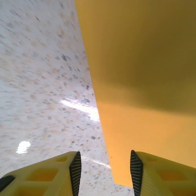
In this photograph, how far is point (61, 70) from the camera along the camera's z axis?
131mm

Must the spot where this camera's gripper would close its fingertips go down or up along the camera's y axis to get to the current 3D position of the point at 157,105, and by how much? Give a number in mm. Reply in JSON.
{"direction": "up", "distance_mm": 30}

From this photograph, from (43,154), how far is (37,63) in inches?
3.93

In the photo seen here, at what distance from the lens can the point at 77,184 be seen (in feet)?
0.277

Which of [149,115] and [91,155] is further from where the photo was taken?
[91,155]

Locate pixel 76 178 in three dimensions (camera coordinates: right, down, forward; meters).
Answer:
(-0.011, 0.041, 0.082)

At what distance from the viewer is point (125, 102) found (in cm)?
12.4

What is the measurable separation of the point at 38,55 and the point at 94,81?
51mm

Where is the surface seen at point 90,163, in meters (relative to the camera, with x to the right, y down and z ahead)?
(-0.008, 0.066, 0.160)

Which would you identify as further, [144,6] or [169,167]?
[144,6]

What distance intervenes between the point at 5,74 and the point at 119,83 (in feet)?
0.351

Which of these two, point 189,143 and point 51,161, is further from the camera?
point 189,143

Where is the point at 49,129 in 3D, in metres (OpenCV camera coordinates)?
(-0.047, 0.031, 0.159)

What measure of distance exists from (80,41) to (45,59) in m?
0.034

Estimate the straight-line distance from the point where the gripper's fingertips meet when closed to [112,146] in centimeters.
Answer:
5.3

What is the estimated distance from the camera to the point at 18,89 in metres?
0.153

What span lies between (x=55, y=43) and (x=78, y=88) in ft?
0.127

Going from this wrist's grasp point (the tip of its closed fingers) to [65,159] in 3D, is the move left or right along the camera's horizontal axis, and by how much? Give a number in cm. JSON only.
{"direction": "left", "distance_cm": 2.0}

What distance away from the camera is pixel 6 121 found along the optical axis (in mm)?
174

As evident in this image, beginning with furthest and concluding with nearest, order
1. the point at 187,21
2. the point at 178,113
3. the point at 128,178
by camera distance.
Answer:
the point at 128,178, the point at 178,113, the point at 187,21

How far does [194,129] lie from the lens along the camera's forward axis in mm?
116

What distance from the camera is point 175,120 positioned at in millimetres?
117

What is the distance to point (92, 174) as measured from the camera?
16.5 centimetres

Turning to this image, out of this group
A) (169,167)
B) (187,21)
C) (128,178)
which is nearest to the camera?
(169,167)

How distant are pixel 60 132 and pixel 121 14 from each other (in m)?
0.115

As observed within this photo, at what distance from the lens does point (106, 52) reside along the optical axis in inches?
4.52

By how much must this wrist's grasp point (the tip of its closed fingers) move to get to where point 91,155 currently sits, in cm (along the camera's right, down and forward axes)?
(-1.1, 2.0, 6.3)
